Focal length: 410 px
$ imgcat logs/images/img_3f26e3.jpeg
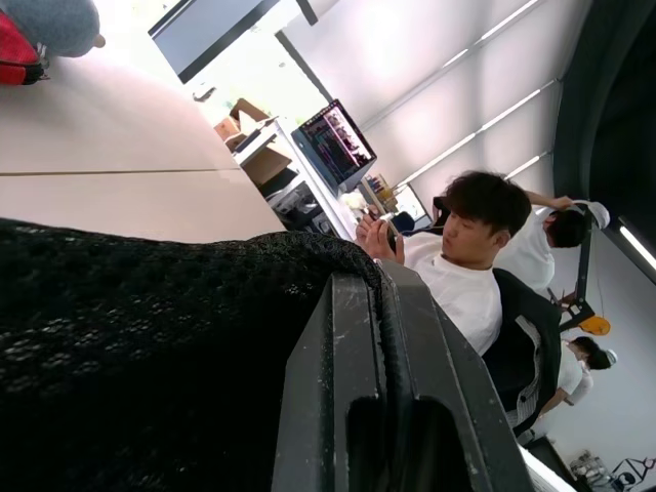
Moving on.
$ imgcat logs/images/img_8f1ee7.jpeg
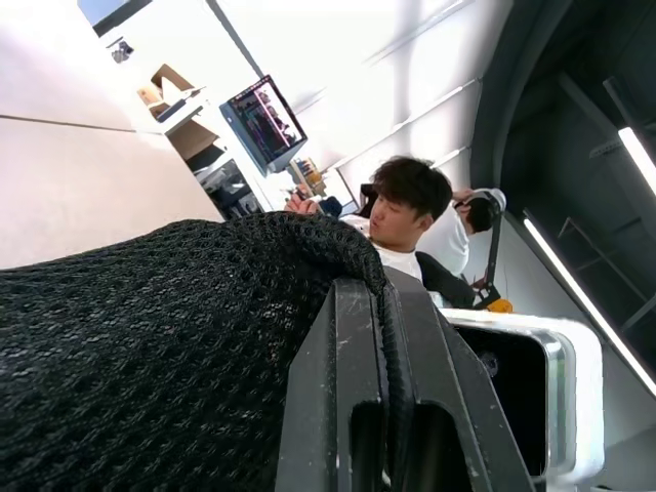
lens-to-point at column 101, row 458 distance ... 72 mm.
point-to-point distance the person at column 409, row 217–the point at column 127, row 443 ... 919 mm.
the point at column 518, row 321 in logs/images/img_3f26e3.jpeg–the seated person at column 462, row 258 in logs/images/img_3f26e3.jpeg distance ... 195 mm.
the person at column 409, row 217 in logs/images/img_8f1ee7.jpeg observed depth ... 958 mm.
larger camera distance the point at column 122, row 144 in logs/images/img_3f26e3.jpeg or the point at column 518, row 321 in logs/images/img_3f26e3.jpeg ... The point at column 518, row 321 in logs/images/img_3f26e3.jpeg.
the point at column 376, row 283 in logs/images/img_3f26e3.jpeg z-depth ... 82 mm.
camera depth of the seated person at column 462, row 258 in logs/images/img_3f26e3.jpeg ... 950 mm.
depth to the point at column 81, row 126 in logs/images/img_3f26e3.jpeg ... 351 mm.
